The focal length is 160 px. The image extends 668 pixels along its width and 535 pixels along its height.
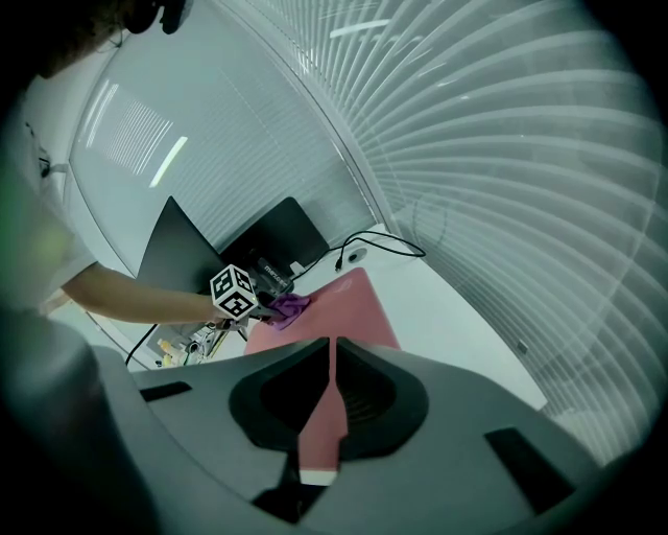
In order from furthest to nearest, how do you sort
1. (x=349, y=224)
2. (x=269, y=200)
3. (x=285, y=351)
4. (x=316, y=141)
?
(x=349, y=224)
(x=269, y=200)
(x=316, y=141)
(x=285, y=351)

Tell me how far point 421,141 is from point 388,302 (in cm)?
28.0

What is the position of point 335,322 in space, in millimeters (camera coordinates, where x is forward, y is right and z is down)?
(326, 1, 124)

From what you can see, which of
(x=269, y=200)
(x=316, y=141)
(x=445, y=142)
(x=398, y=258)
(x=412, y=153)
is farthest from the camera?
(x=269, y=200)

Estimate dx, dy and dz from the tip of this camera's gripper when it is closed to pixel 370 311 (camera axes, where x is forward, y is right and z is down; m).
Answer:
(0.191, 0.075, 0.040)

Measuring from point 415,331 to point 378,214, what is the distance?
445mm

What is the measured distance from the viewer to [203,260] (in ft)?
1.200

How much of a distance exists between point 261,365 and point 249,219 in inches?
22.54

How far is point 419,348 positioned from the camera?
0.641ft

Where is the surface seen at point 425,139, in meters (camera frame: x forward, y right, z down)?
(0.177, 0.132, -0.181)

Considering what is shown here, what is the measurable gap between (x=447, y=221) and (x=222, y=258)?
1.750 feet

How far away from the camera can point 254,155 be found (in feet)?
1.386

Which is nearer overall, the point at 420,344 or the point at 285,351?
the point at 285,351

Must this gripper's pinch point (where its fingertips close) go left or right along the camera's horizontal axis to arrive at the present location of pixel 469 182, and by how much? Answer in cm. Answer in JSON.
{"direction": "right", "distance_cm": 18.0}

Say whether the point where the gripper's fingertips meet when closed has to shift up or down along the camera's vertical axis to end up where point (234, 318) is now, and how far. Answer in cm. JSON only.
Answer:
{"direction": "down", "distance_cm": 6.2}

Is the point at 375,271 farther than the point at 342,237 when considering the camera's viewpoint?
No

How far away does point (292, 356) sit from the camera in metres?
0.073

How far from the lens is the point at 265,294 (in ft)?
1.331

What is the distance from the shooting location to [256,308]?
13.27 inches

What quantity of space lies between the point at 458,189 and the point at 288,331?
0.460 metres

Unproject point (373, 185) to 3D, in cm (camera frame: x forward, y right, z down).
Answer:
(49.7, 12.9, -26.6)

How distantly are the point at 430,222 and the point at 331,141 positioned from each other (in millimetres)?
395

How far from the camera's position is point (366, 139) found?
346 mm

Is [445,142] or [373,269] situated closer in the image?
[445,142]

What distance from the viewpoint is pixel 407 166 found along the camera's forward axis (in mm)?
270

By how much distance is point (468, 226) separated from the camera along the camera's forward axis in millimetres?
204

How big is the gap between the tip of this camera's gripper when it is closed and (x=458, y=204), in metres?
0.262
